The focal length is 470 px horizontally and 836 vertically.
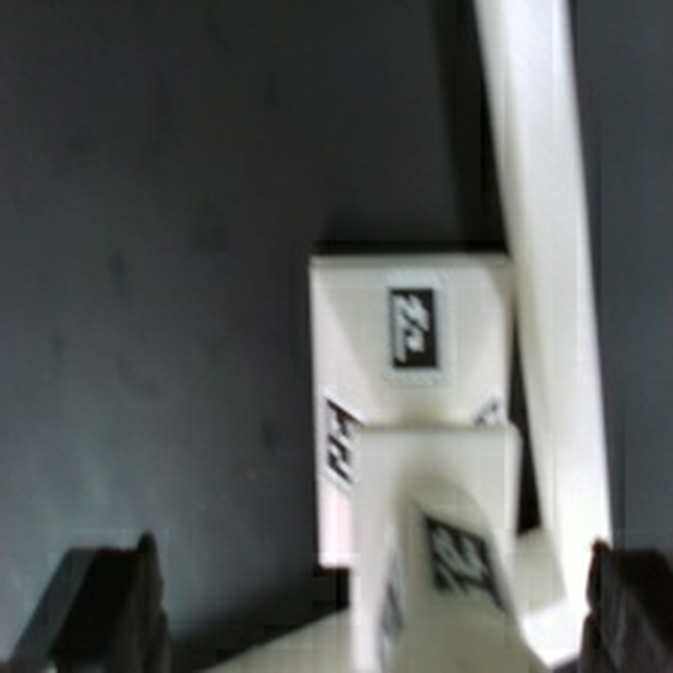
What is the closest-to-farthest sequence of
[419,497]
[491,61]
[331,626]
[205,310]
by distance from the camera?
1. [419,497]
2. [491,61]
3. [205,310]
4. [331,626]

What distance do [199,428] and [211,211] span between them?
0.061 metres

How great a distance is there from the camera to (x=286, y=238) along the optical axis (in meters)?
0.209

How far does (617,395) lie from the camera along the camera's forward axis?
0.223m

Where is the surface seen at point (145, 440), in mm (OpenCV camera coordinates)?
(-95, 30, 230)

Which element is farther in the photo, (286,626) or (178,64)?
(286,626)

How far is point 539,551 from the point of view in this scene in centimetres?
22.4

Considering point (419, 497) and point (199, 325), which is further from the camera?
point (199, 325)

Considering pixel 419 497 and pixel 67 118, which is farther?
pixel 67 118

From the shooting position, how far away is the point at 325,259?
0.688 ft

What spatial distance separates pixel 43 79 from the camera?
0.645ft

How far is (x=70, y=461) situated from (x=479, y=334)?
196 mm

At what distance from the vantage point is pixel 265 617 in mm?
251

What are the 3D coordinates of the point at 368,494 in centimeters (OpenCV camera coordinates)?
(0.9, 3.2, 16.3)

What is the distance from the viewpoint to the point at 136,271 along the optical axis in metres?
0.213

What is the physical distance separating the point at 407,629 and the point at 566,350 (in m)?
0.100

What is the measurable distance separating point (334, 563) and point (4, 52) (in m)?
0.190

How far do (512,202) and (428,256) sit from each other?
0.122 ft

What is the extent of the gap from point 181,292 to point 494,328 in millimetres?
138

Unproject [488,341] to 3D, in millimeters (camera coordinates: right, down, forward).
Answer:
(62, 2, 200)

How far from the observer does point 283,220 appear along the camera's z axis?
0.208 m

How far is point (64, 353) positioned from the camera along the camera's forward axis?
0.221 m

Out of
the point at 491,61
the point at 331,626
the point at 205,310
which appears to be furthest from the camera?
the point at 331,626
